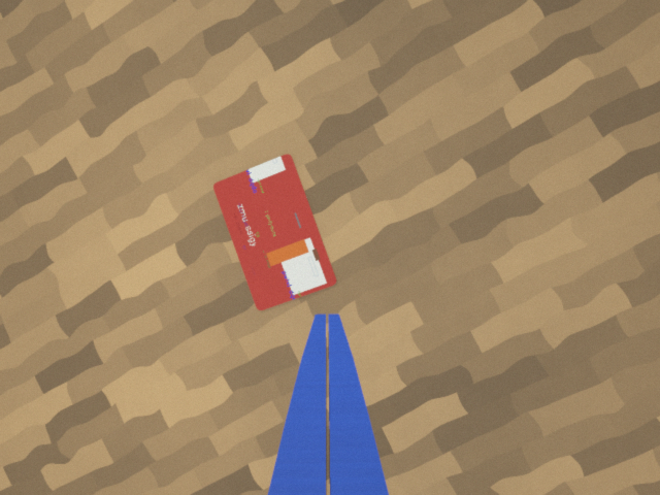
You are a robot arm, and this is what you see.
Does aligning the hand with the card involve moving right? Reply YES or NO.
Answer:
NO
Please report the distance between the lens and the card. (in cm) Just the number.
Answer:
22.1
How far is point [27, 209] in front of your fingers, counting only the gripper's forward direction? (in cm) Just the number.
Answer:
14.2
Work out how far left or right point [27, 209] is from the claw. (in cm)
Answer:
20.4 left
